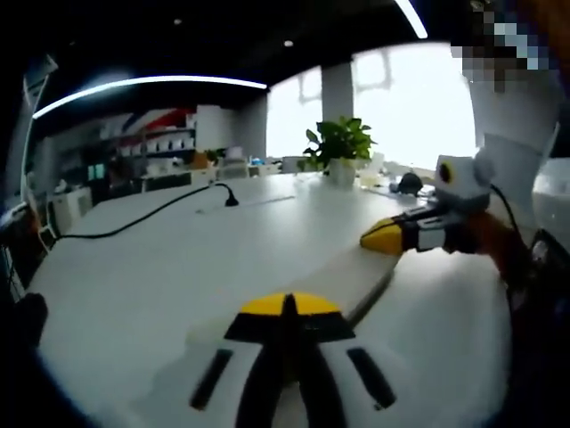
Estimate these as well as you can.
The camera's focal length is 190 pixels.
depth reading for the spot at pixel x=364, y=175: 847 millimeters
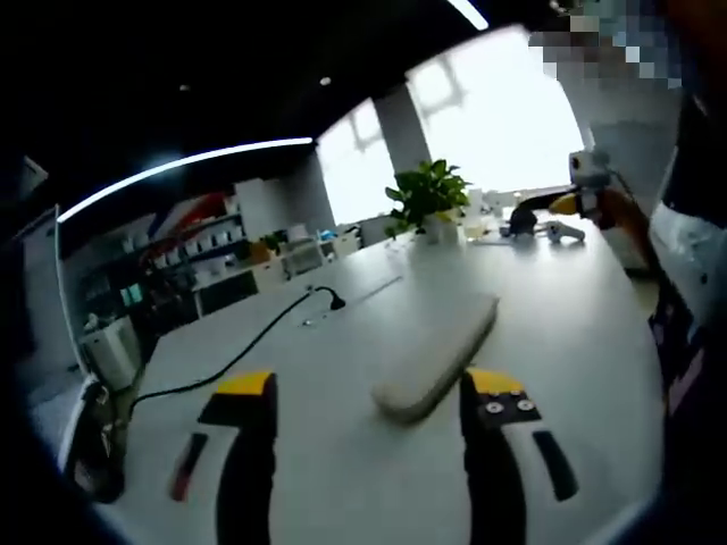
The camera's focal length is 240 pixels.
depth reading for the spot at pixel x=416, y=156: 2765 millimeters
